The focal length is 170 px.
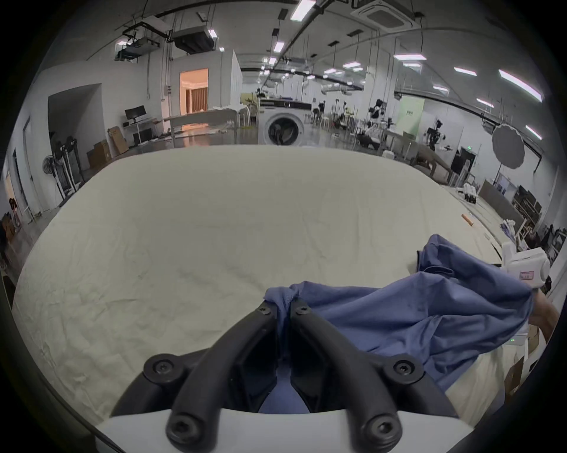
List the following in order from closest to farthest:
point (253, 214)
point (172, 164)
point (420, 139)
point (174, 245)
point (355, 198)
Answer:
point (174, 245) → point (253, 214) → point (355, 198) → point (172, 164) → point (420, 139)

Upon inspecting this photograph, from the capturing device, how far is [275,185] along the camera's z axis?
16.74 inches

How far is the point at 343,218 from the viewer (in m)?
0.342

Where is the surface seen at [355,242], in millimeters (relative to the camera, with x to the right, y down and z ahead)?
(132, 28, 291)

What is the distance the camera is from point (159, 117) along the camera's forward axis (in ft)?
12.323

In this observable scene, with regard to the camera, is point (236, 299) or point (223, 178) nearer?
point (236, 299)

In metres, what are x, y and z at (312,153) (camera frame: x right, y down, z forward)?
(0.128, -0.334, 0.706)

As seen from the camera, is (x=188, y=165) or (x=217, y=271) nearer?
(x=217, y=271)

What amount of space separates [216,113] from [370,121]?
4.311 metres

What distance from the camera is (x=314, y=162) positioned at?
598 millimetres

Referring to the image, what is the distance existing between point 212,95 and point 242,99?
4.384 feet

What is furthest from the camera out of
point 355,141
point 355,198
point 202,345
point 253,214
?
point 355,141

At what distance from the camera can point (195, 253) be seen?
236 mm

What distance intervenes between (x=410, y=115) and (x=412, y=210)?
5497 millimetres

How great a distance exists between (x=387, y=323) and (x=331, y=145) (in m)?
4.120

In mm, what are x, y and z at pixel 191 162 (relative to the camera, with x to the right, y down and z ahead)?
(-344, -243, 534)

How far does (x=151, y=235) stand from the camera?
24.8 centimetres

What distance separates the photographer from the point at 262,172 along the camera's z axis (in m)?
0.480

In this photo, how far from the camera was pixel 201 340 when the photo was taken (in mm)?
145

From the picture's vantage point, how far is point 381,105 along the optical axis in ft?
10.822

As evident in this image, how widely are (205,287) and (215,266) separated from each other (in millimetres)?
37

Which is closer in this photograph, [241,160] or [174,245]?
[174,245]

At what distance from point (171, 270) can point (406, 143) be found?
6078 mm
